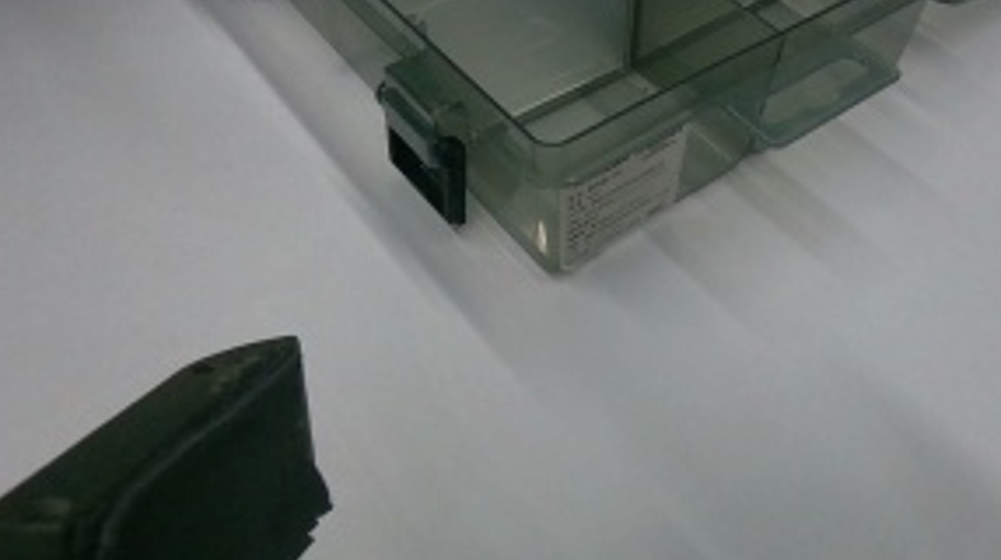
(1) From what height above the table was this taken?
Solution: It's 141 millimeters up.
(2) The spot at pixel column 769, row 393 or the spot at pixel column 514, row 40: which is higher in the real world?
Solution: It's the spot at pixel column 514, row 40.
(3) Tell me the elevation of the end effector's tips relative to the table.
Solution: I'd estimate 45 millimeters.
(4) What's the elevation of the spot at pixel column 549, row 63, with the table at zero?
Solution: It's 17 millimeters up.
